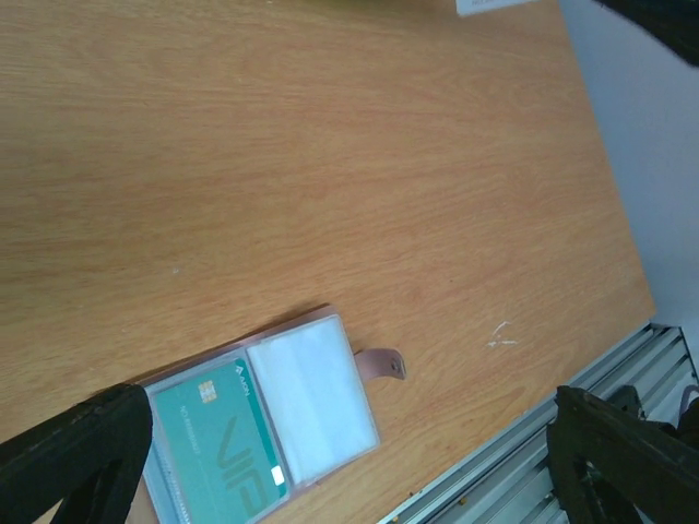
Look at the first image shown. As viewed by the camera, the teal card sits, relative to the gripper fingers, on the left.
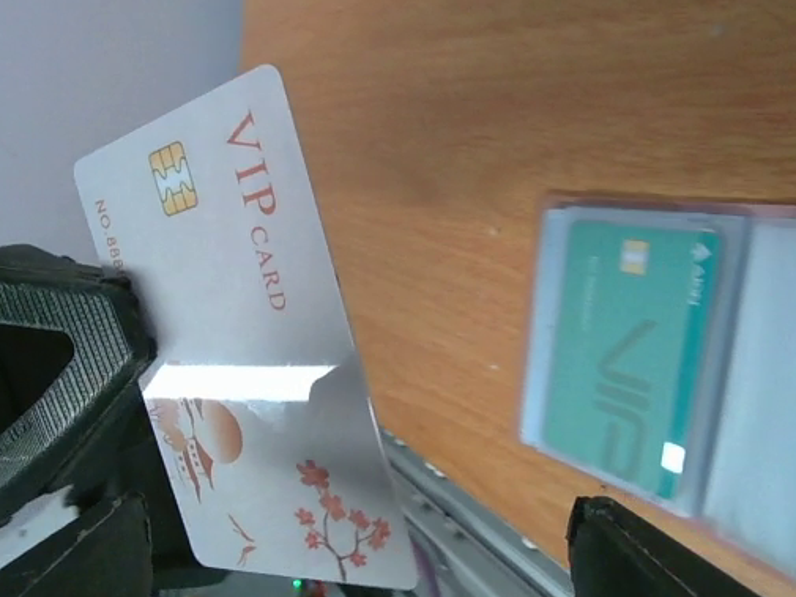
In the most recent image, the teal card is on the right.
